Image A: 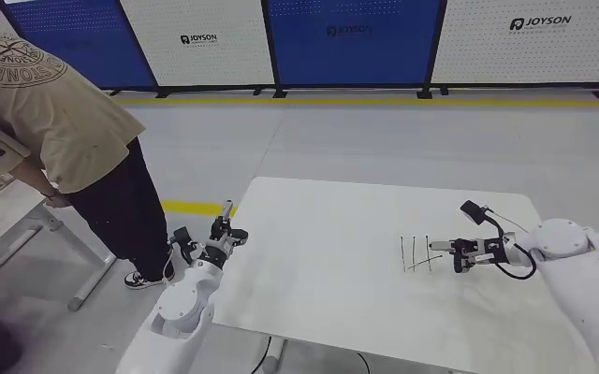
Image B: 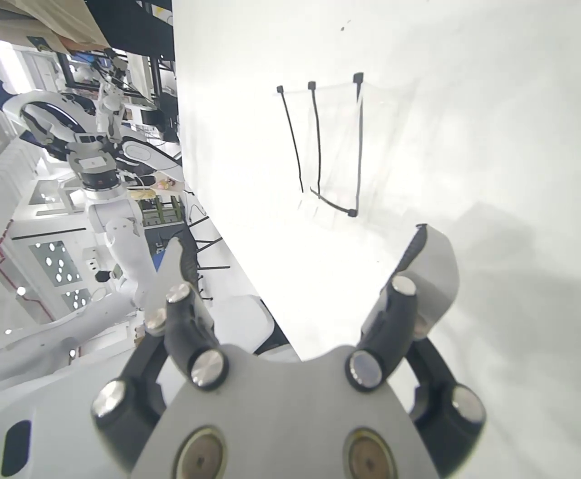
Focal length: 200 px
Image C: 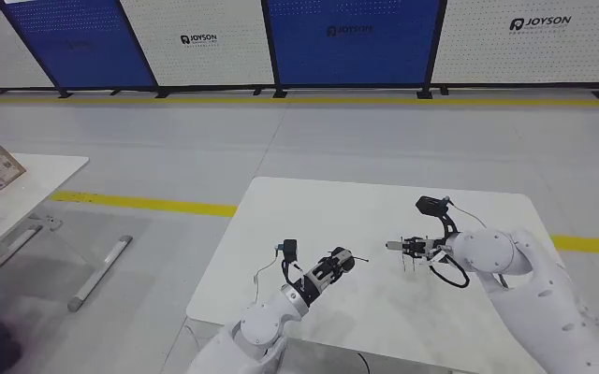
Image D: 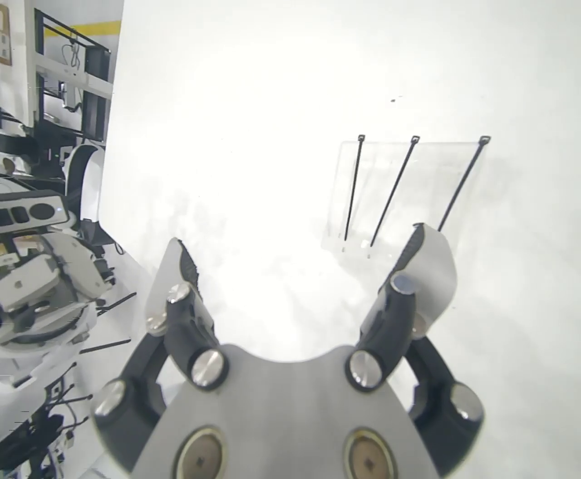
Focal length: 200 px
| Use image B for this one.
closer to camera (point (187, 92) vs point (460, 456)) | point (460, 456) |
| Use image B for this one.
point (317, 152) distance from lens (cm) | 19 |
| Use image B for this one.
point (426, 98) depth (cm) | 12 |
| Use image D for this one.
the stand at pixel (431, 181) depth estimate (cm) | 17 |
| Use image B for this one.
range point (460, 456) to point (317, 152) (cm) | 19 |
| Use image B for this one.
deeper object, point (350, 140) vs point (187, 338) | point (350, 140) |
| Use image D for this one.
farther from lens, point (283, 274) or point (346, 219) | point (283, 274) |
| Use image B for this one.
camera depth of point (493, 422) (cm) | 12 |
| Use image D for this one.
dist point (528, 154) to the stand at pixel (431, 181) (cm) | 6 |
